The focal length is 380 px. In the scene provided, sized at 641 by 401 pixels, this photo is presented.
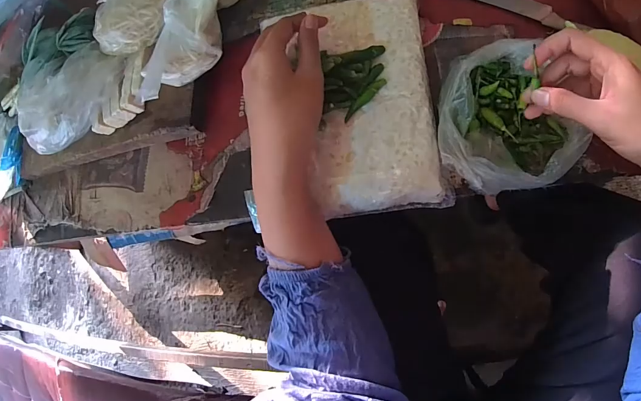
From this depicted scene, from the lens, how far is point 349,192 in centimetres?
33.6

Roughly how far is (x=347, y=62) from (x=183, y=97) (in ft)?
0.64

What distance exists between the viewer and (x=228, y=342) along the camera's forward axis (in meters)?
1.11

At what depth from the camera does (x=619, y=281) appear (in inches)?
10.17

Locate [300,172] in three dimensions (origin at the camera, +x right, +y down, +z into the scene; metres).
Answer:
(-0.016, -0.022, 0.296)

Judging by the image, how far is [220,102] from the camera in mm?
422

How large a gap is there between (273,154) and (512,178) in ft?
0.67

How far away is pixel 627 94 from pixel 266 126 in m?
0.27

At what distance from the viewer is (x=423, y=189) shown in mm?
323

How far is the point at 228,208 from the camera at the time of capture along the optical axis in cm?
40.1

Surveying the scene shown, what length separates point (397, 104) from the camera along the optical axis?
1.093 feet

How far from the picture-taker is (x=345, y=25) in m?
0.36

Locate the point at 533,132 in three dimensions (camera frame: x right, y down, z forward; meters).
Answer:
(0.200, -0.066, 0.311)

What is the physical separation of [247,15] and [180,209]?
244 millimetres

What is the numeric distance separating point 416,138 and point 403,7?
146 millimetres

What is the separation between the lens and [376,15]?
1.155 feet

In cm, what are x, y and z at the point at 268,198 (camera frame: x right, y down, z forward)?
(-4.2, -0.2, 30.1)

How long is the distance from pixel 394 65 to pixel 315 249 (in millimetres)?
186
